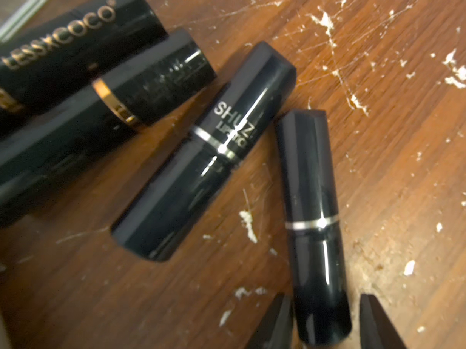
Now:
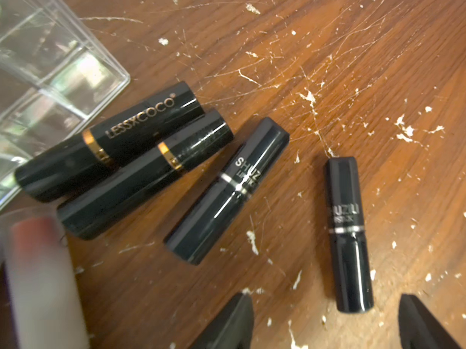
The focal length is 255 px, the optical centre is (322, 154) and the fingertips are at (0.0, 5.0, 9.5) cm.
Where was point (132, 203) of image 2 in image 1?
[64, 174]
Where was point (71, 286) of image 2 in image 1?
out of view
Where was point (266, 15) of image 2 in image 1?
out of view
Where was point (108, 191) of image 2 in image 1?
[17, 154]
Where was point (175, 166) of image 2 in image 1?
[125, 118]
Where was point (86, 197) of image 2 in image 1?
out of view
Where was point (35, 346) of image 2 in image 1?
out of view
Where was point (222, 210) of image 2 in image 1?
[199, 182]
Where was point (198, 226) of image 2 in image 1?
[161, 207]
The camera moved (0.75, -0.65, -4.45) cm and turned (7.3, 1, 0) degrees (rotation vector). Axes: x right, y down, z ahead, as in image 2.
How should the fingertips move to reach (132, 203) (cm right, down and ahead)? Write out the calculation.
In image 1: (64, 174)
Lens distortion: small
Corrected for the turn = (64, 174) rotated by (-7.3, -1, 0) degrees = (50, 208)
Shift in x = 50 − 132 = -82 px
Pixels from centre = 50 − 322 = -272 px
Depth = (focal length × move right − pixels from centre × move ahead) / shift = (255 × 0.75 − (-272) × (-4.45)) / (-82) = (191.25 − 1210.4) / (-82) = -1019.15 / (-82) = 12.4 cm
Right of the camera ≈ -9.3 cm
Down from the camera ≈ 2.2 cm
Offset = (right, down, depth) − fingertips = (-9.3, 2.2, 12.4) − (0.0, 5.0, 9.5) = (-9.3, -2.8, 2.9) cm
If I closed now, would that point be between the fingertips? no
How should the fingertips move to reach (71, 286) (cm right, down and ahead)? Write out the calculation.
In image 1: out of view, so can't triangulate
Depth ≈ 11.1 cm
Right of the camera ≈ -11.0 cm
Down from the camera ≈ 5.4 cm
Offset = (right, down, depth) − fingertips = (-11.0, 5.4, 11.1) − (0.0, 5.0, 9.5) = (-11.0, 0.4, 1.6) cm
If I closed now, would that point be between the fingertips? no
